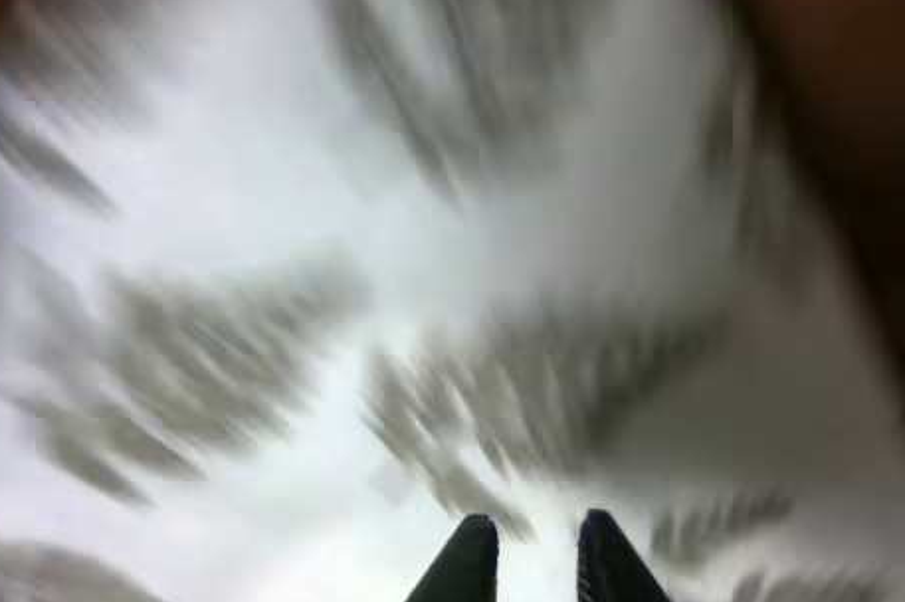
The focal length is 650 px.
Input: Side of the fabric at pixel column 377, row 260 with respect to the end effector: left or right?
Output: Left
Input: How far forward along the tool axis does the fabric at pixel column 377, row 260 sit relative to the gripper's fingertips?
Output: 1.9in
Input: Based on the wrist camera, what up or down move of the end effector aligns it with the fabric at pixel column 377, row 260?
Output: 1.2in up
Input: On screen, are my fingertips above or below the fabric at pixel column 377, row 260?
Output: Below
